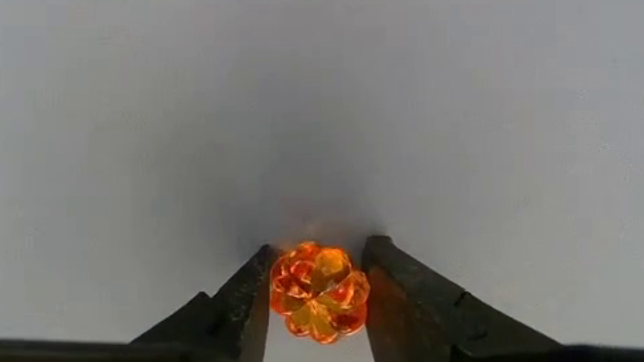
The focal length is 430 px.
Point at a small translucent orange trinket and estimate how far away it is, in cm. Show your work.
Position in the image: (318, 288)
Edges: (307, 335), (331, 247)
Size in pixels = √((331 - 307)² + (335 - 247)²) = 91 px
Physical size ≈ 2.1 cm
Depth = focal length × physical size / size in pixels = 430 × 2.1 / 91 = 9.9 cm
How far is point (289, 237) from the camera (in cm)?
10.6
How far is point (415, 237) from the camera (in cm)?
10.8
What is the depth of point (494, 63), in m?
0.093
